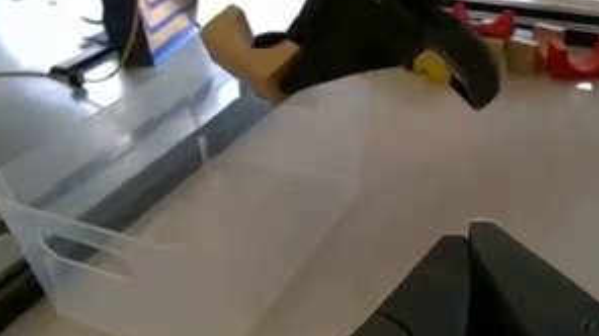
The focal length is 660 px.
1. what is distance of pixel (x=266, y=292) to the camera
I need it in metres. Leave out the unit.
0.363
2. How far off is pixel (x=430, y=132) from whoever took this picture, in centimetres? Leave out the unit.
52.1
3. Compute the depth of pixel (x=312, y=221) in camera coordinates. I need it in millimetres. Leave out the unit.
408
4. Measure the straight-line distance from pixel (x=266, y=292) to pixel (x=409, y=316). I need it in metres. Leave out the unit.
0.298
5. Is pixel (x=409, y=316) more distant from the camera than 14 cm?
No
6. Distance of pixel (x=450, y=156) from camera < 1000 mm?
Yes
